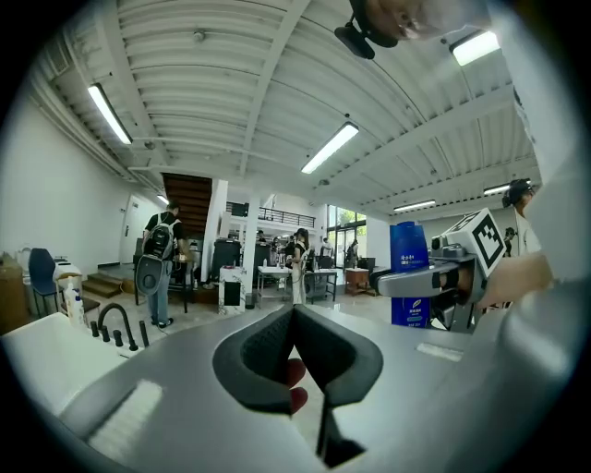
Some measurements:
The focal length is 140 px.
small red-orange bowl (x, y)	no small red-orange bowl in view
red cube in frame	NO
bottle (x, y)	(408, 248)
